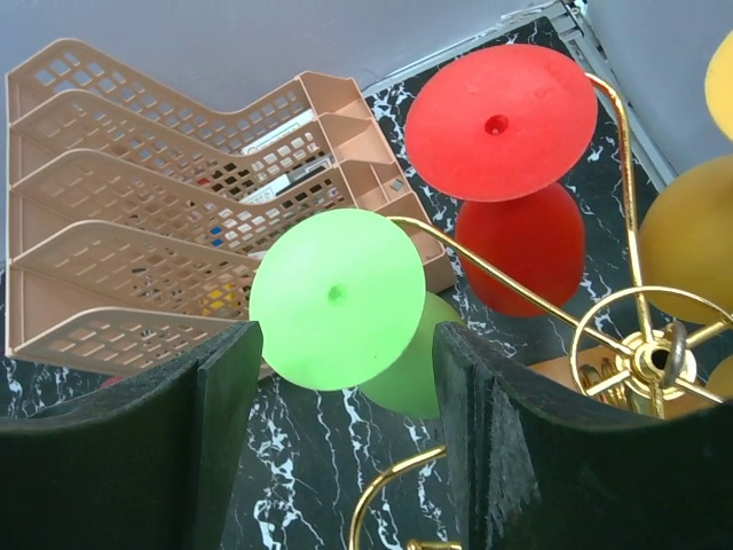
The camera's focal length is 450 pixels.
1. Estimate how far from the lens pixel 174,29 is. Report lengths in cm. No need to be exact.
54 cm
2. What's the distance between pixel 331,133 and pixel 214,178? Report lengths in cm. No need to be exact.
16 cm
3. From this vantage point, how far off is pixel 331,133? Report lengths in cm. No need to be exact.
57 cm
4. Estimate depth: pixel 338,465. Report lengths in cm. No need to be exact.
49 cm
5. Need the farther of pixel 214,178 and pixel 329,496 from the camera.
Pixel 214,178
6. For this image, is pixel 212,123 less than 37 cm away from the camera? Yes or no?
No
